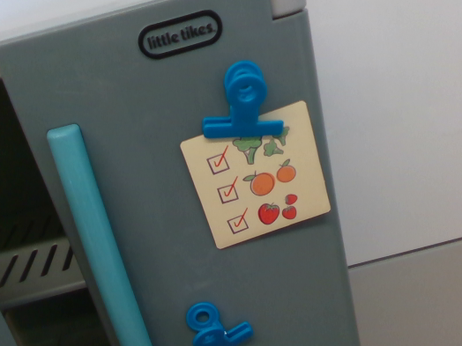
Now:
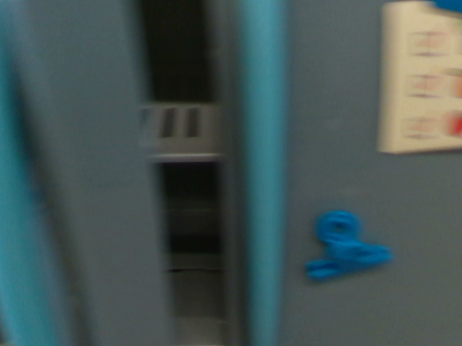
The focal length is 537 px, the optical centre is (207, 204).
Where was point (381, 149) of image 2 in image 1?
[218, 246]
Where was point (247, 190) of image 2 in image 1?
[108, 305]
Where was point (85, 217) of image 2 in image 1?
out of view
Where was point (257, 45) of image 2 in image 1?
[79, 193]
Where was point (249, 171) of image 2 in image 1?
[104, 289]
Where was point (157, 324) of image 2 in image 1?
out of view
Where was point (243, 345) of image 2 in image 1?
out of view
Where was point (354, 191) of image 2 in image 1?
[207, 282]
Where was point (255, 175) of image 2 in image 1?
[110, 292]
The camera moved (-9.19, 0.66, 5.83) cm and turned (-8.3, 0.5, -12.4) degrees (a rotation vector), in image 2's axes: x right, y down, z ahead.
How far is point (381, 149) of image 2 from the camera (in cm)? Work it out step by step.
In image 1: (218, 246)
Lens distortion: small
Without the rotation = (218, 246) rotated by (8.3, -0.5, 12.4) degrees = (212, 170)
Shift in x = 212 - 381 = -169 px
Pixels from centre = 212 - 207 = 5 px
Depth = (focal length * move right - pixels from centre * move ahead) / shift = (537 * (-9.19) - 5 * 5.83) / (-169) = (-4935.03 - 29.15) / (-169) = -4964.18 / (-169) = 29.4 cm
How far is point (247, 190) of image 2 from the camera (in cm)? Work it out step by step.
In image 1: (108, 305)
Lens distortion: small
Without the rotation = (108, 305) rotated by (8.3, -0.5, 12.4) degrees = (94, 203)
Shift in x = 94 - 247 = -153 px
Pixels from centre = 94 - 207 = -113 px
Depth = (focal length * move right - pixels from centre * move ahead) / shift = (537 * (-9.19) - (-113) * 5.83) / (-153) = (-4935.03 - (-658.79)) / (-153) = -4276.24 / (-153) = 27.9 cm
